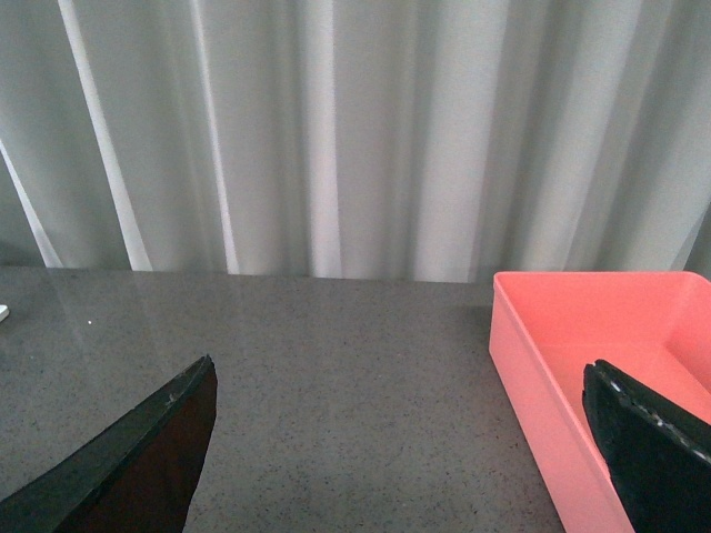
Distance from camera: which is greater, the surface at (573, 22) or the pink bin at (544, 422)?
The surface at (573, 22)
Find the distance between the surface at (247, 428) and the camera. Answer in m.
0.446 m
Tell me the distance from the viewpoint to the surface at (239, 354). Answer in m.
0.546 m
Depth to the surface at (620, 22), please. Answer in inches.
19.5 in
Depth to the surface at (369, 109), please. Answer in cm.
58.6 cm
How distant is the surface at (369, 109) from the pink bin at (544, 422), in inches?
16.9 in
